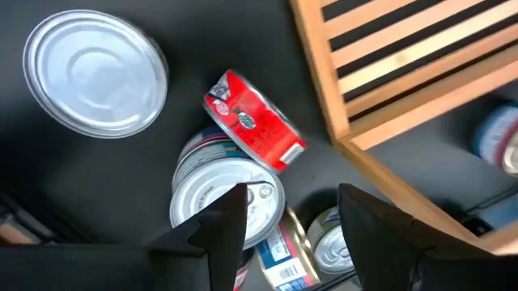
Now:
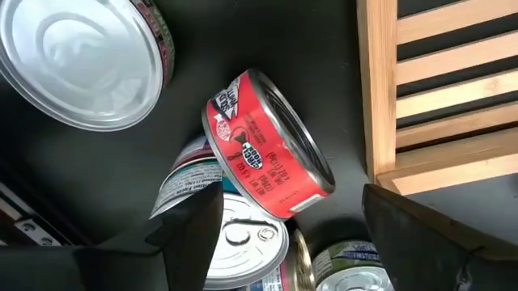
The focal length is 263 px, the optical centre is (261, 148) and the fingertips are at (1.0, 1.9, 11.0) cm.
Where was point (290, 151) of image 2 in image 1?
[273, 112]
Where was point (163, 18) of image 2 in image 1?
[158, 44]
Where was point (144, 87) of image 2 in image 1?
[152, 95]
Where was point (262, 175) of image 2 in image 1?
[256, 132]
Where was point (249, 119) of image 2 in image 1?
[240, 96]
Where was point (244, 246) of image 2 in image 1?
[250, 207]
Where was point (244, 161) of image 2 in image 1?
[242, 125]
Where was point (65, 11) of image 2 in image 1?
[90, 46]
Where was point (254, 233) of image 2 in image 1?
[256, 192]
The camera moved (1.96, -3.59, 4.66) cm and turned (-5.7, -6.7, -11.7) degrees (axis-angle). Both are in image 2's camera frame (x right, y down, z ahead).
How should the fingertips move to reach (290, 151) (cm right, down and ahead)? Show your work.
Same point in image 1: (273, 112)
Lens distortion: small
With the camera's turn undone = (273, 112) rotated by (5.7, 6.7, 11.7) degrees = (315, 91)
Parallax in y = 91 - 151 = -60 px
Pixels from centre = 91 - 148 = -57 px
Depth = (focal length * move down - pixels from centre * move ahead) / parallax = (263 * (-3.59) - (-57) * 4.66) / (-60) = (-944.17 - (-265.62)) / (-60) = -678.55 / (-60) = 11.3 cm
Right of the camera = (x - centre x) * depth / focal length = (290 - 261) * 11.3 / 263 = 1.2 cm
Down from the camera = (y - centre y) * depth / focal length = (151 - 148) * 11.3 / 263 = 0.1 cm
Offset = (right, down, depth) - fingertips = (1.2, 0.1, 11.3) - (1.0, 1.9, 11.0) = (0.2, -1.8, 0.3) cm
Would the fingertips close on that exact spot? maybe
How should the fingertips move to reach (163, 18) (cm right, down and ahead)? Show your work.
Same point in image 1: (158, 44)
Lens distortion: small
With the camera's turn undone = (158, 44) rotated by (5.7, 6.7, 11.7) degrees = (214, 0)
Parallax in x = 214 - 163 = 51 px
Pixels from centre = 214 - 261 = -47 px
Depth = (focal length * move right - pixels from centre * move ahead) / parallax = (263 * 1.96 - (-47) * 4.66) / 51 = (515.48 - (-219.02)) / 51 = 734.5 / 51 = 14.4 cm
Right of the camera = (x - centre x) * depth / focal length = (163 - 261) * 14.4 / 263 = -5.4 cm
Down from the camera = (y - centre y) * depth / focal length = (18 - 148) * 14.4 / 263 = -7.1 cm
Offset = (right, down, depth) - fingertips = (-5.4, -7.1, 14.4) - (1.0, 1.9, 11.0) = (-6.4, -9.0, 3.4) cm
Would the fingertips close on that exact spot? no
